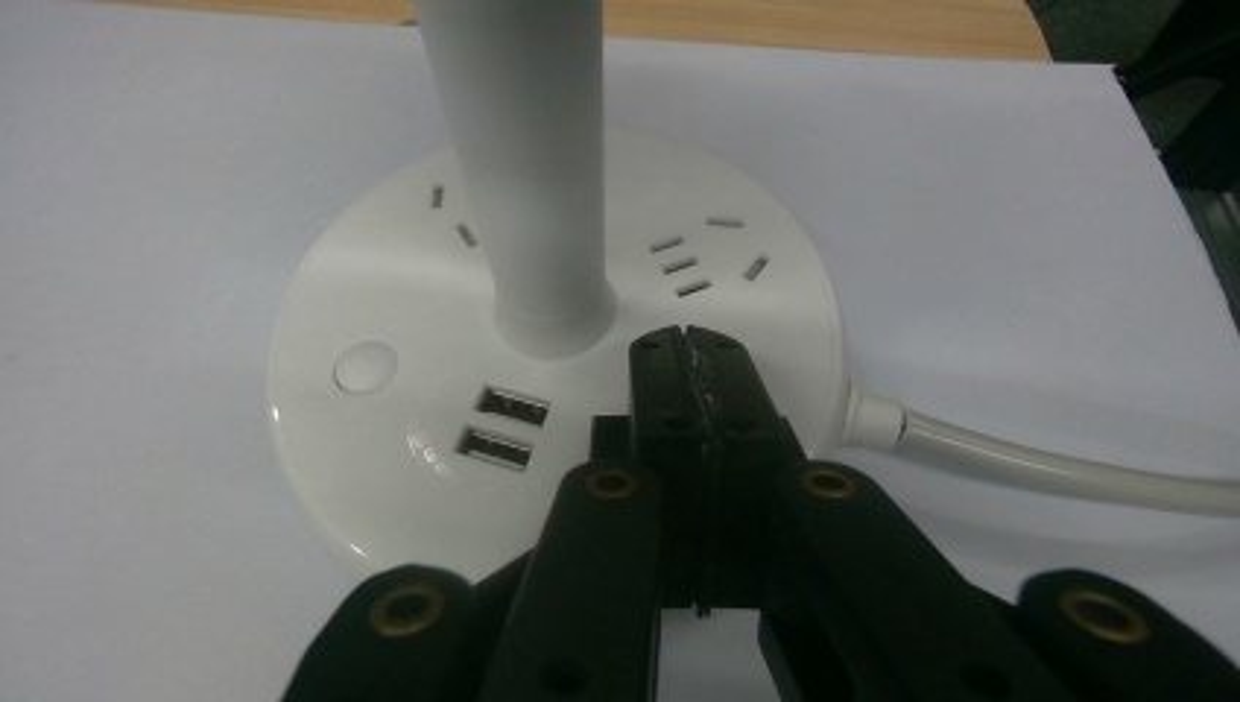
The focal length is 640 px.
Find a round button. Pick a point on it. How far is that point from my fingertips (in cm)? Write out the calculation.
Where the fingertips would meet: at (668, 399), depth ≈ 11.2 cm
Round button: at (364, 364), depth ≈ 12.4 cm
Forward = object depth − fingertip depth = 12.4 − 11.2 = 1.2 cm
Right of the fingertips ≈ -5.9 cm
Down from the fingertips ≈ -0.6 cm
Straight-line distance = √(forward² + right² + down²) = √(1.2² + (-5.9)² + (-0.6)²) = 6.1 cm
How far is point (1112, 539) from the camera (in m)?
0.137
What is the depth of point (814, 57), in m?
0.224
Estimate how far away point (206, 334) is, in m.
0.163
